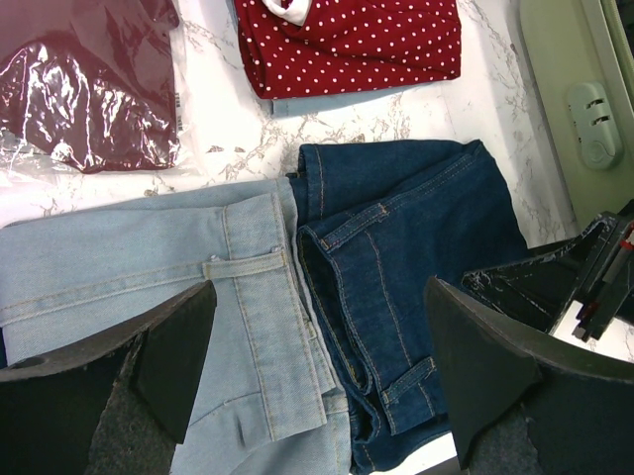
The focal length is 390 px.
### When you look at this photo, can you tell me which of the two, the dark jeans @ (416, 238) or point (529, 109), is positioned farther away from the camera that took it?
Point (529, 109)

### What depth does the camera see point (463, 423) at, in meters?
0.109 meters

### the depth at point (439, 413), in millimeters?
313 millimeters

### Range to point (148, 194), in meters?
0.304 meters

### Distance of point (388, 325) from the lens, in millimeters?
304 millimeters

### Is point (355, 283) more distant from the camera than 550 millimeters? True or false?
False

